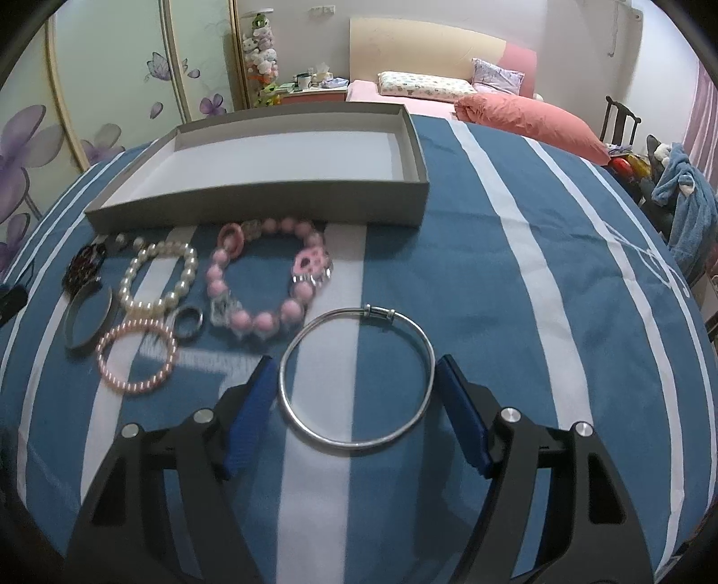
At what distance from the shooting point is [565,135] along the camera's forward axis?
0.759m

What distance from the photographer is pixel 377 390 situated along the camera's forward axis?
115 mm

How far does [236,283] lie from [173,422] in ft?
0.282

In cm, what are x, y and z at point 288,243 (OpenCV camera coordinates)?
(-4.4, -3.1, 16.9)

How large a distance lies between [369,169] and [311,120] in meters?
0.136

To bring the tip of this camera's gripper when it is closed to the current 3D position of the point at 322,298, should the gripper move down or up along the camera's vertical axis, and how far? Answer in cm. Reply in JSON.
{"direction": "up", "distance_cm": 3.4}

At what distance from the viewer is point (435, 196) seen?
0.664 ft

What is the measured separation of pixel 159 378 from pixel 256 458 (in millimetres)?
67

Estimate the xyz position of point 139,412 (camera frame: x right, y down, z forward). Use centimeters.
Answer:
(-11.5, 6.2, 10.0)

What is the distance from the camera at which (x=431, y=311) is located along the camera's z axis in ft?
0.457

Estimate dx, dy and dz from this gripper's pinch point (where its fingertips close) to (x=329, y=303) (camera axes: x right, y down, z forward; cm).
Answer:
(-1.6, -3.1, 1.3)

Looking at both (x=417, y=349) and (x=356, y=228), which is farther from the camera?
(x=356, y=228)

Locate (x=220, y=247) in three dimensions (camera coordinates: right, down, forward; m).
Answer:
(-0.087, -0.029, 0.159)

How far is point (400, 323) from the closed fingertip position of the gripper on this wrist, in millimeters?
30

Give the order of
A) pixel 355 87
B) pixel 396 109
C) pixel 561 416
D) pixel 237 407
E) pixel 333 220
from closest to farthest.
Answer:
pixel 237 407 → pixel 561 416 → pixel 333 220 → pixel 396 109 → pixel 355 87

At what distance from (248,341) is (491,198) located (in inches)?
8.33

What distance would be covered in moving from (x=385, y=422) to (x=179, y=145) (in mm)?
420

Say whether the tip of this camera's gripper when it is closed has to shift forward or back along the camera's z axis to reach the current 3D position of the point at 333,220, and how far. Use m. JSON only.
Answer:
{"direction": "forward", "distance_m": 0.046}

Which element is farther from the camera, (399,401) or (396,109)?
(396,109)

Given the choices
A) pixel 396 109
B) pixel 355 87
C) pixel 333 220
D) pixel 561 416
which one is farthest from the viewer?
pixel 355 87

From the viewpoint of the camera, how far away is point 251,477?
90 mm

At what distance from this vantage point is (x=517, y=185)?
225 millimetres

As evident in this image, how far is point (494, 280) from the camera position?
0.152 metres

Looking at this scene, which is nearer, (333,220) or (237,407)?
(237,407)

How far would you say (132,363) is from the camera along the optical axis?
0.381ft

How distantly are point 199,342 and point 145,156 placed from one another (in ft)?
0.961

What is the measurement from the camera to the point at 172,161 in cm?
27.1
